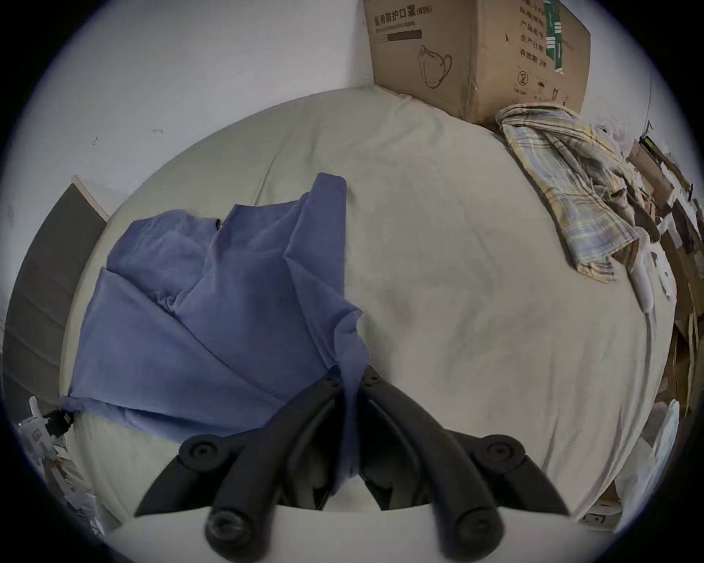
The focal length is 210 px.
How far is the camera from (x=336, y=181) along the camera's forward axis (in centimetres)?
20.8

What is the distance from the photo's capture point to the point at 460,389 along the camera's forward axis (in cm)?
10.2

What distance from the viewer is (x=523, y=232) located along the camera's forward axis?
151mm

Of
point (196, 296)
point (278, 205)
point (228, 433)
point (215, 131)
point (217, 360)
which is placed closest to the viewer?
point (228, 433)

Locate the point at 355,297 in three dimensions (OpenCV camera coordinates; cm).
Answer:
(0.3, 1.0, 14.1)

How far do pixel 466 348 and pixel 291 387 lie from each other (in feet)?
0.376

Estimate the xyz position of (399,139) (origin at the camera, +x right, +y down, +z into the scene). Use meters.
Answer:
(0.070, -0.209, 0.256)

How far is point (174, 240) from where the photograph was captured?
0.201m

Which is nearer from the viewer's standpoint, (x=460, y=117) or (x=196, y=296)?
(x=196, y=296)

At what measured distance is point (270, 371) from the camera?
0.414 ft

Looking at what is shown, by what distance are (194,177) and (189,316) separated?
0.359 m

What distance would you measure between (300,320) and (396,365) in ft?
0.231

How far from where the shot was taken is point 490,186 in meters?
0.186

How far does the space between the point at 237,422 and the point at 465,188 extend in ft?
0.955

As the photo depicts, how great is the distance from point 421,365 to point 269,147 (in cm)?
39.8

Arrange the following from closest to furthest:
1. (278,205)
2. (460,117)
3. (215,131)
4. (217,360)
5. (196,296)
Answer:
(217,360)
(196,296)
(278,205)
(460,117)
(215,131)

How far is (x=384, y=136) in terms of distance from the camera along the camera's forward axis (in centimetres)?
26.6

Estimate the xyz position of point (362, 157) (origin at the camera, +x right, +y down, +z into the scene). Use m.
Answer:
(0.014, -0.159, 0.236)

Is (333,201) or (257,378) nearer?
(257,378)

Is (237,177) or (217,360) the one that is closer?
(217,360)

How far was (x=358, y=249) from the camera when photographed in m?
0.162

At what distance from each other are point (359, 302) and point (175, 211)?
1.036ft

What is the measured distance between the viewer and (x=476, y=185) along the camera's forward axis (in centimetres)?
18.9
